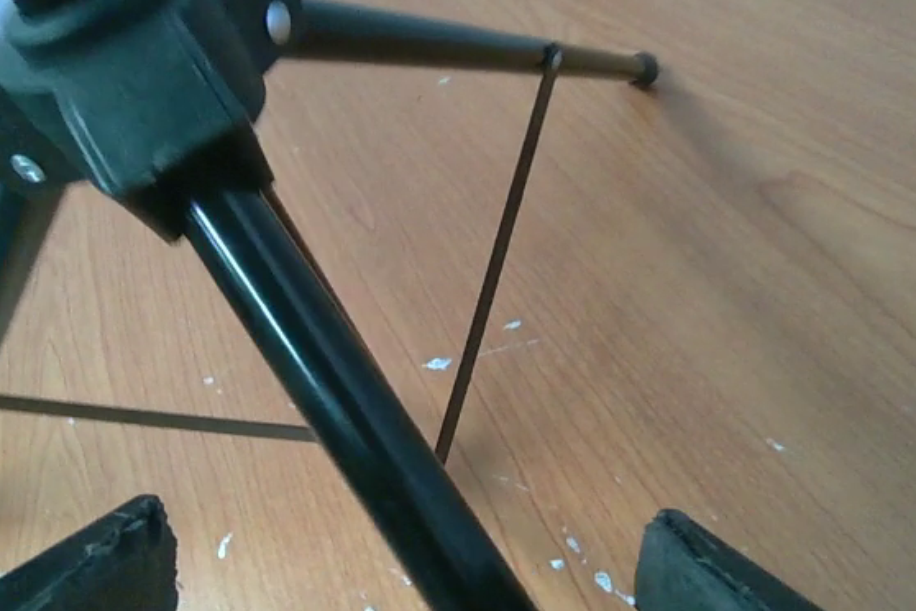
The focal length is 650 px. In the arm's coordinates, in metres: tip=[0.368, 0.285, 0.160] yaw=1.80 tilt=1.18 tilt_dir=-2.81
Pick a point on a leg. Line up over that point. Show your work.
Leg: at (15, 225)
Going straight down, the gripper lands at: (410, 528)
Offset right in the picture ≈ -0.080 m
Offset up in the picture ≈ 0.063 m
Picture right, in the arm's axes = (cos(yaw), sin(yaw)) = (cos(1.80), sin(1.80)) = (-0.227, 0.974)
Picture up, in the arm's axes = (-sin(yaw), cos(yaw)) = (-0.974, -0.227)
Move = offset right × picture right + offset up × picture up = -0.080 × (-0.227, 0.974) + 0.063 × (-0.974, -0.227) = (-0.043, -0.092) m
Target = tip + move = (0.368, 0.285) + (-0.043, -0.092) = (0.325, 0.193) m
Distance to move = √((-0.043)² + (-0.092)²) = 0.102 m
Lined up already (within 0.02 m)? 0.102 ≥ 0.02, so no
